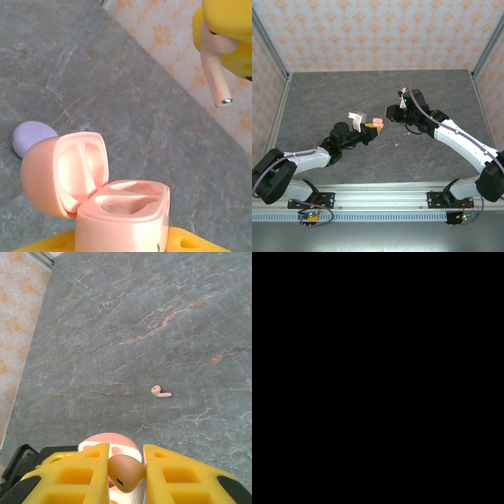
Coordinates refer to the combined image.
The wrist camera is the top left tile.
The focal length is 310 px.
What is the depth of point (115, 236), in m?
0.064
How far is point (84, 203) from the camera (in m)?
0.075
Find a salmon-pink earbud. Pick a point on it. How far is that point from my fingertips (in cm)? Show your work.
Where the fingertips would meet: at (122, 245), depth ~ 9.4 cm
Salmon-pink earbud: at (214, 67), depth ~ 10.8 cm
Forward = object depth - fingertip depth = 10.8 - 9.4 = 1.4 cm
Right of the fingertips ~ 3.2 cm
Down from the fingertips ~ -5.7 cm
Straight-line distance = sqrt(forward**2 + right**2 + down**2) = sqrt(1.4**2 + 3.2**2 + (-5.7)**2) = 6.7 cm
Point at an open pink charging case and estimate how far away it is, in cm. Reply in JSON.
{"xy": [121, 227], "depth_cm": 6.4}
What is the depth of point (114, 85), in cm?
50.9
